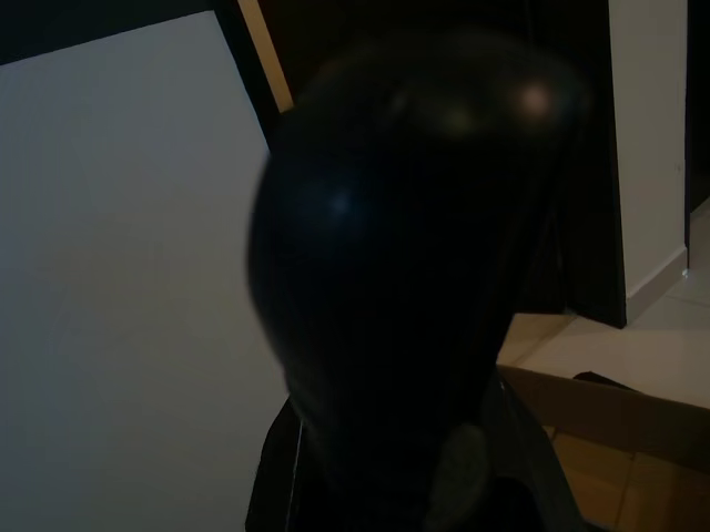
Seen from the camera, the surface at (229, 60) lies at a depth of 0.50 meters.
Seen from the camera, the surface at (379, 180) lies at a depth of 0.05 meters.
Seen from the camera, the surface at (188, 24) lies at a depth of 0.46 meters.
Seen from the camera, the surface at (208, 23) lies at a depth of 0.47 meters.
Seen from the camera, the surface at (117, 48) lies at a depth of 0.44 meters.
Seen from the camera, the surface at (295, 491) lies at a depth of 0.07 meters.
